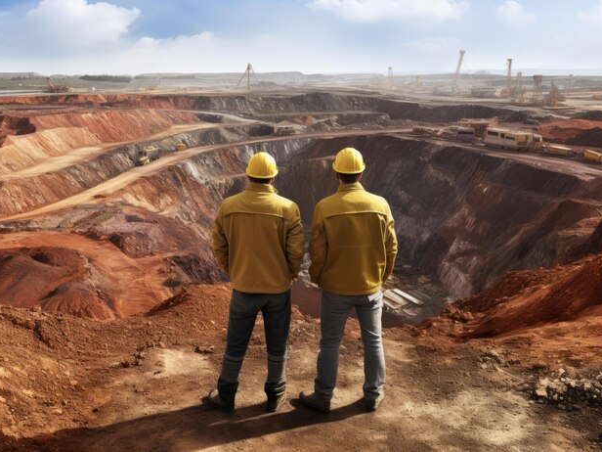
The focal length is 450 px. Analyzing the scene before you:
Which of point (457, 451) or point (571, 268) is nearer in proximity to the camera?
point (457, 451)

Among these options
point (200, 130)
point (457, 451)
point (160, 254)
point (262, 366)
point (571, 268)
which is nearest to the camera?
point (457, 451)

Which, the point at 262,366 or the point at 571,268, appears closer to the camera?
the point at 262,366

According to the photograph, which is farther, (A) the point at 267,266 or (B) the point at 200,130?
(B) the point at 200,130

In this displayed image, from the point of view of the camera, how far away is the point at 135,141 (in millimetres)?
42469

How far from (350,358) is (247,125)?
48.2 meters

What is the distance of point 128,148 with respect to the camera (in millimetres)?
38062

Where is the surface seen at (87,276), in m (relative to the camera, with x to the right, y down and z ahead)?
(-8.22, 1.94, 17.17)

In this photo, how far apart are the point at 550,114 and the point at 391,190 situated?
89.3 ft

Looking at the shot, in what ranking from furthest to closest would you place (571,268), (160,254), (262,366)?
(160,254)
(571,268)
(262,366)

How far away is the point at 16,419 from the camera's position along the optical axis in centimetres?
476

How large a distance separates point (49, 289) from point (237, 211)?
1409 cm

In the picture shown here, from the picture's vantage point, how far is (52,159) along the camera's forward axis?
111ft

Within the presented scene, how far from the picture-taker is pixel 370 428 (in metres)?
4.95

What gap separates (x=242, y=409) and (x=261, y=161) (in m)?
2.96

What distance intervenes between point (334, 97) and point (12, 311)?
72249mm

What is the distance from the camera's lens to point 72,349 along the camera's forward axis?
23.2 feet

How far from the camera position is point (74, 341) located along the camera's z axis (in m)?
7.36

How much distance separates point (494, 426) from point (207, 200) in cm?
3383

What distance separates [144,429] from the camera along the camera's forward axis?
489 centimetres

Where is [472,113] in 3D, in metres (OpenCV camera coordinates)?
(23.24, -15.16, 60.44)

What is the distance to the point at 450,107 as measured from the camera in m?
63.8

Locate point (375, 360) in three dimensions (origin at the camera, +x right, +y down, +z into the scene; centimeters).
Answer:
(87, 157, 521)
